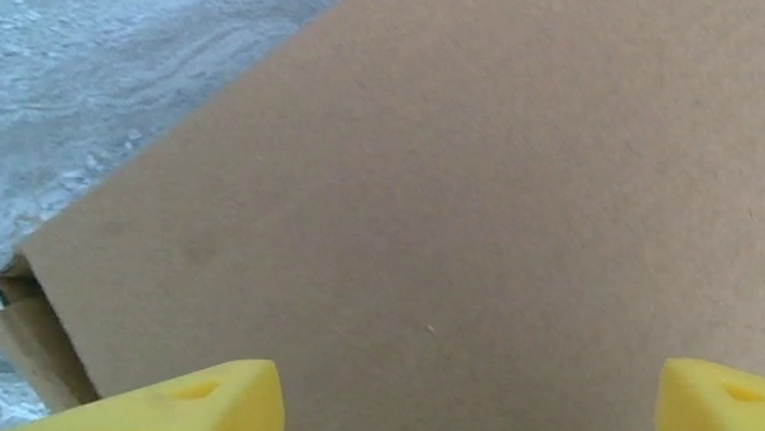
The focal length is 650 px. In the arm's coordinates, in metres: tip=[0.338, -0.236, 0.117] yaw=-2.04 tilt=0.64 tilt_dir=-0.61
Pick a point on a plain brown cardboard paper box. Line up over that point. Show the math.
Plain brown cardboard paper box: pixel (449, 166)
Where the gripper would land: (447, 360)
Gap right in the picture ≈ 0.000 m
Gap up in the picture ≈ 0.040 m
Picture right, in the arm's axes = (cos(yaw), sin(yaw)) = (cos(-2.04), sin(-2.04)) = (-0.452, -0.892)
Picture up, in the arm's axes = (-sin(yaw), cos(yaw)) = (0.892, -0.452)
Move = gap right × picture right + gap up × picture up = 0.000 × (-0.452, -0.892) + 0.040 × (0.892, -0.452) = (0.036, -0.018) m
Goal = tip + move = (0.338, -0.236) + (0.036, -0.018) = (0.374, -0.254) m
Length of the move = √(0.036² + (-0.018)²) = 0.040 m
Lined up already (within 0.02 m)? 0.040 ≥ 0.02, so no
